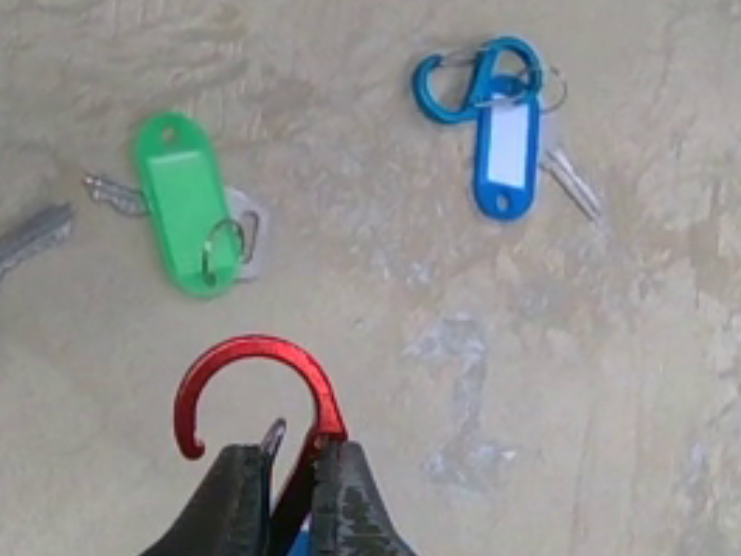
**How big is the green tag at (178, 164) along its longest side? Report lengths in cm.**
4.8 centimeters.

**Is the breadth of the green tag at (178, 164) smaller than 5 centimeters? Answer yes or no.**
Yes.

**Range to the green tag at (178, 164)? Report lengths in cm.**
28.4 centimeters.

